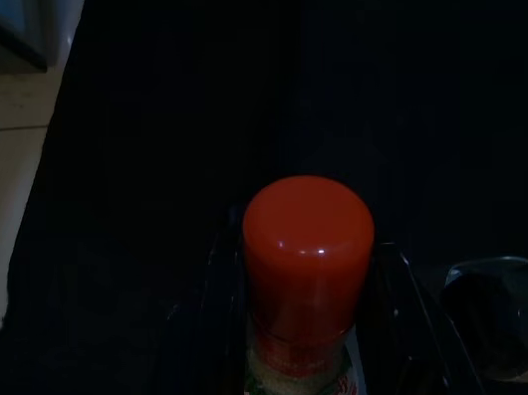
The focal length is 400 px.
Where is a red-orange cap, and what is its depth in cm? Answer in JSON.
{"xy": [307, 227], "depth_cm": 7.2}
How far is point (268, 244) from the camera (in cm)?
7.0
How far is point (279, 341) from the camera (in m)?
0.084
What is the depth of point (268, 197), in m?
0.079
